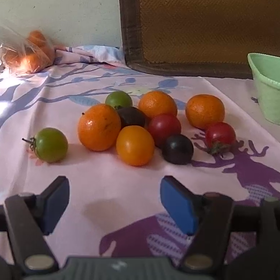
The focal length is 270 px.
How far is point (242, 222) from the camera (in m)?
0.086
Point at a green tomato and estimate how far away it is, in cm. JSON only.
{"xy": [50, 144], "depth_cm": 20.0}
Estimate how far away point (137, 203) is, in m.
0.172
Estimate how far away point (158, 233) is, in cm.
14.9
